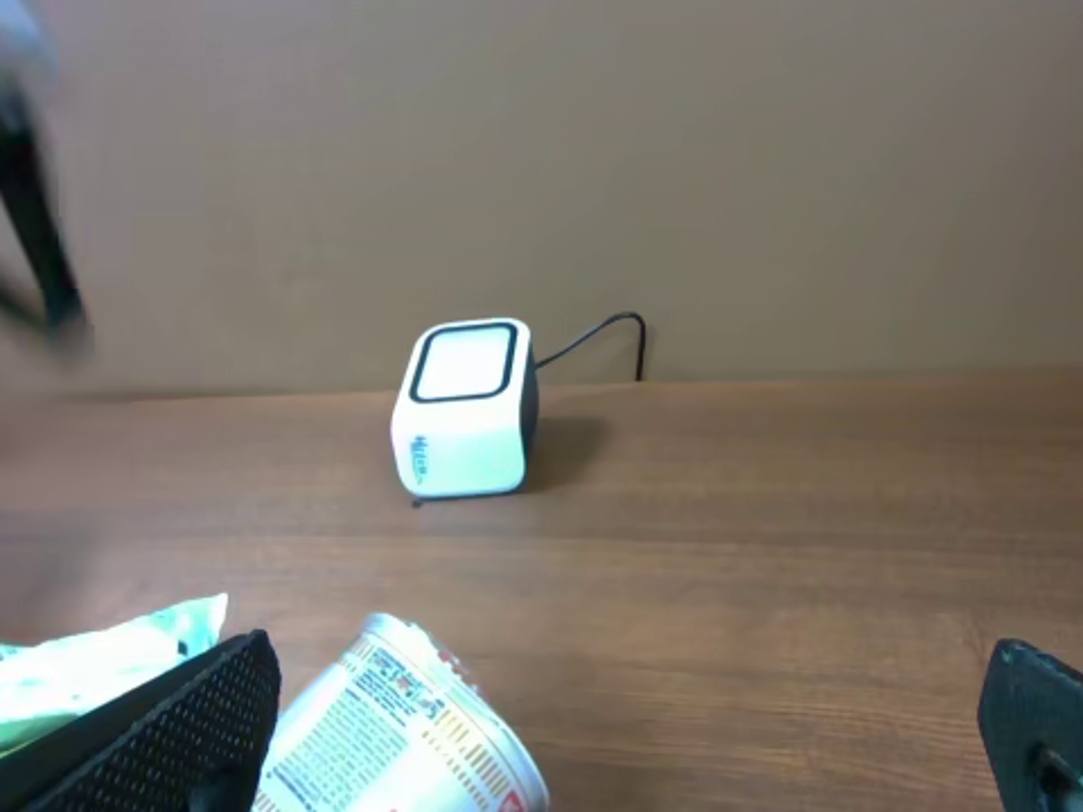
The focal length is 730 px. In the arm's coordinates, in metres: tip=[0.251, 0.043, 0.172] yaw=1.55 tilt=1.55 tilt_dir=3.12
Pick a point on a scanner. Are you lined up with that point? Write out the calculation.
Scanner: at (470, 407)
Where the gripper would land if lowered vertically: below the image
Offset right in the image ≈ -0.122 m
Offset up in the image ≈ 0.369 m
Image right, in the arm's axes = (cos(yaw), sin(yaw)) = (cos(1.55), sin(1.55)) = (0.021, 1.000)
Image up, in the arm's axes = (-sin(yaw), cos(yaw)) = (-1.000, 0.021)
Move = offset right × image right + offset up × image up = -0.122 × (0.021, 1.000) + 0.369 × (-1.000, 0.021) = (-0.372, -0.114) m
New position = tip + move = (0.251, 0.043) + (-0.372, -0.114) = (-0.121, -0.071) m
Length of the move = √((-0.372)² + (-0.114)²) = 0.389 m
Lined up (within 0.02 m)? 0.389 ≥ 0.02, so no
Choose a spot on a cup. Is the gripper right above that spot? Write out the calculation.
Cup: at (400, 734)
Where the gripper would land if lowered vertically: below the image
Offset right in the image ≈ -0.085 m
Offset up in the image ≈ 0.091 m
Image right, in the arm's axes = (cos(yaw), sin(yaw)) = (cos(1.55), sin(1.55)) = (0.021, 1.000)
Image up, in the arm's axes = (-sin(yaw), cos(yaw)) = (-1.000, 0.021)
Move = offset right × image right + offset up × image up = -0.085 × (0.021, 1.000) + 0.091 × (-1.000, 0.021) = (-0.093, -0.083) m
New position = tip + move = (0.251, 0.043) + (-0.093, -0.083) = (0.158, -0.040) m
Length of the move = √((-0.093)² + (-0.083)²) = 0.125 m
Lined up (within 0.02 m)? 0.125 ≥ 0.02, so no
